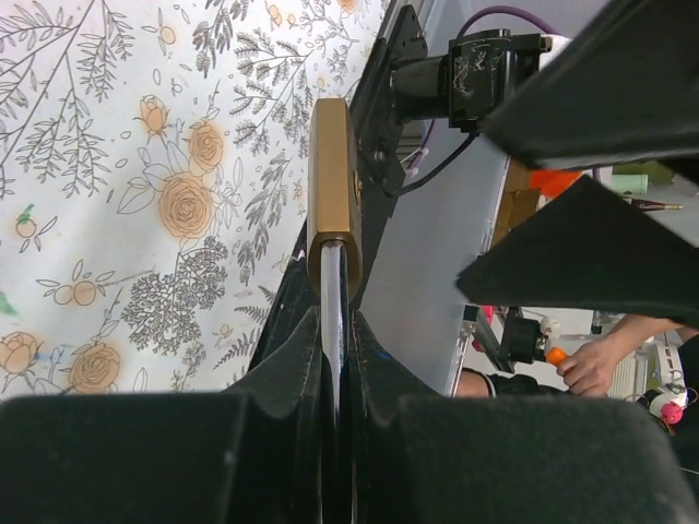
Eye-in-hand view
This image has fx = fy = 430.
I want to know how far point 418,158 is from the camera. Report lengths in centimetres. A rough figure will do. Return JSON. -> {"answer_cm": 55}
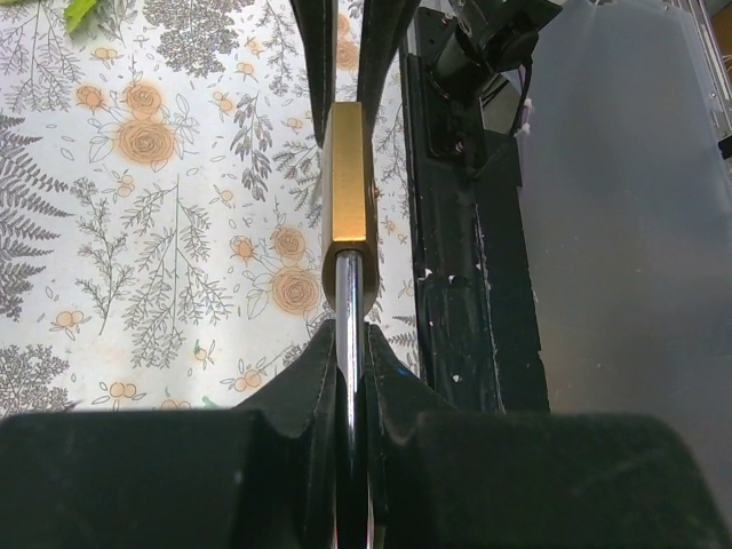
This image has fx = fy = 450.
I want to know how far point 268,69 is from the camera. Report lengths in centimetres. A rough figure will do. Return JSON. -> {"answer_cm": 42}
